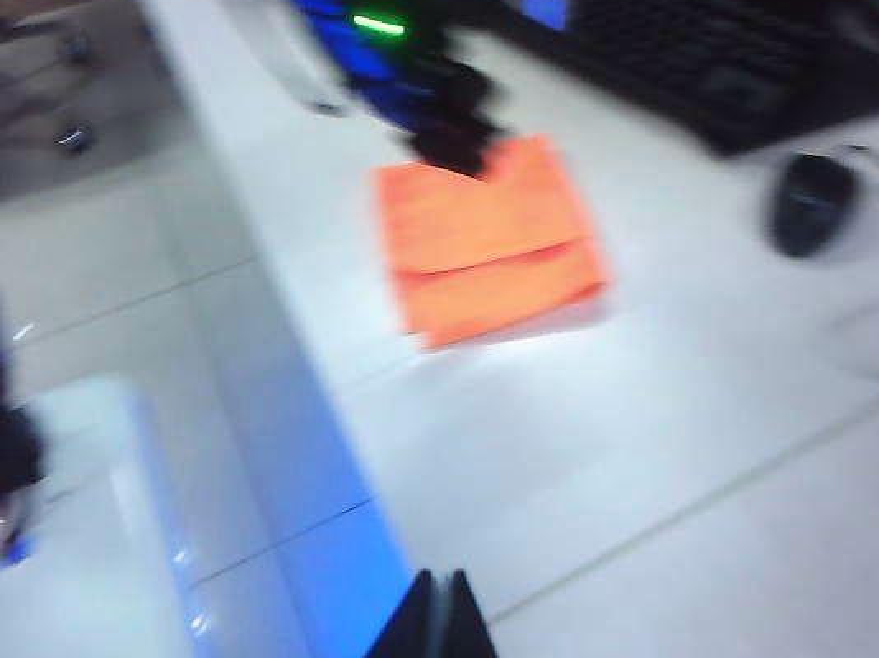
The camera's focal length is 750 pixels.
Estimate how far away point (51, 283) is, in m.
1.627
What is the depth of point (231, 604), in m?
1.204
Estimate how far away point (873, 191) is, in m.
0.611
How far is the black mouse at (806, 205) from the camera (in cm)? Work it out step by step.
Physical size ≈ 5.4 cm
Opposite edges: (778, 191), (845, 225)
Apparent size = sqrt((845 - 778)^2 + (225 - 191)^2) = 75 px
Depth = focal length * physical size / apparent size = 750 * 5.4 / 75 = 54.0 cm
